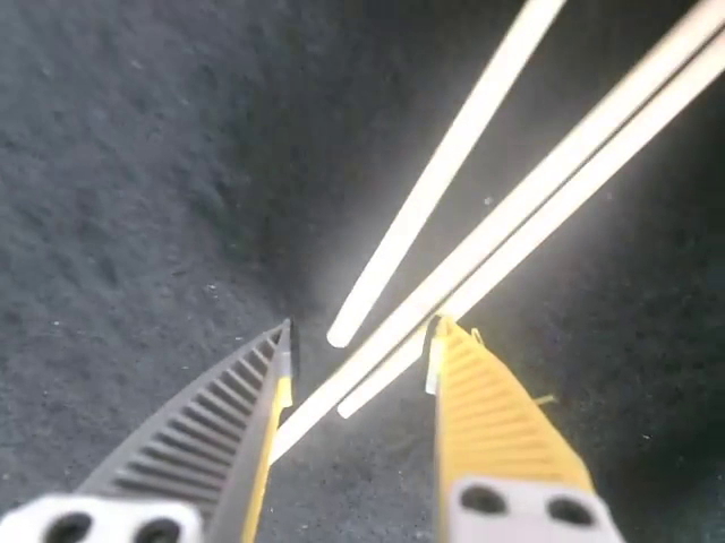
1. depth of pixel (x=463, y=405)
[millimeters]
100
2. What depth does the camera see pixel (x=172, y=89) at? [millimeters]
114
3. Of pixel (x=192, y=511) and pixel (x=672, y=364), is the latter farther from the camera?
yes
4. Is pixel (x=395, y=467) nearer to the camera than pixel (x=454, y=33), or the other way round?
pixel (x=454, y=33)
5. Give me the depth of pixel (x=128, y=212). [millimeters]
125
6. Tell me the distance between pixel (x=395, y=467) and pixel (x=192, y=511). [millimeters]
91
